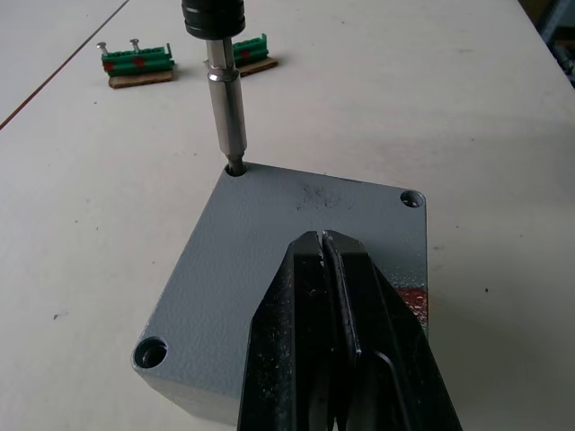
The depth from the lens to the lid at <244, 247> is 10.8 centimetres.
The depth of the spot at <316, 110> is 23.6 centimetres.
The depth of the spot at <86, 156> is 20.7 centimetres.
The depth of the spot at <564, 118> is 23.5 centimetres.
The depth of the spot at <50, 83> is 25.2 centimetres.
